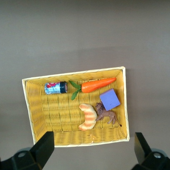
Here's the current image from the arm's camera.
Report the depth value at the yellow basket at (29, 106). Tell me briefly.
The depth of the yellow basket at (29, 106) is 53.6 cm.

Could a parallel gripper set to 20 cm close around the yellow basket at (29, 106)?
No

